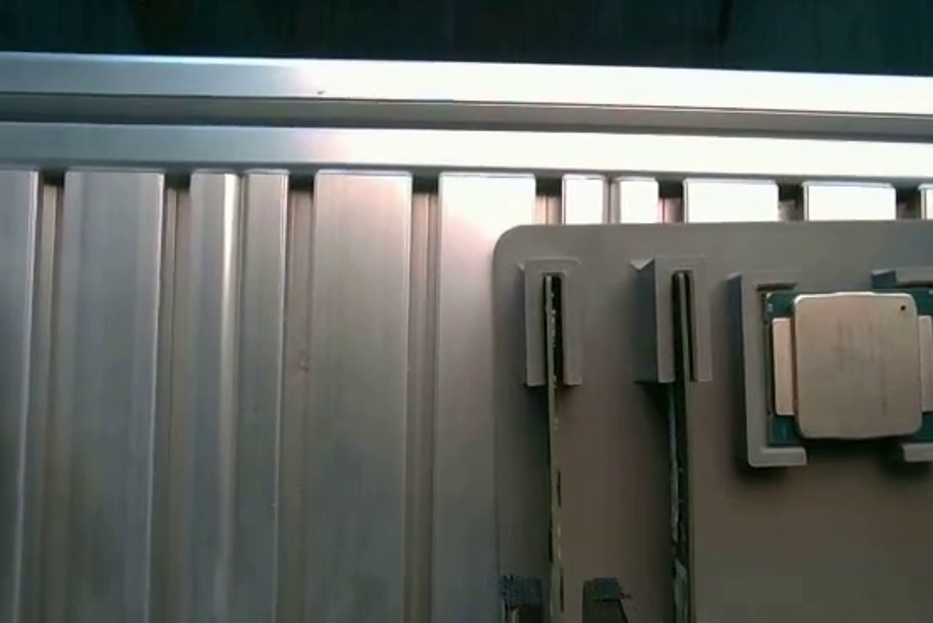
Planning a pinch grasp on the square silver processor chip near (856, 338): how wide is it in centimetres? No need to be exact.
4 cm

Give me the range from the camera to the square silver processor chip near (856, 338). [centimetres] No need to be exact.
19 cm

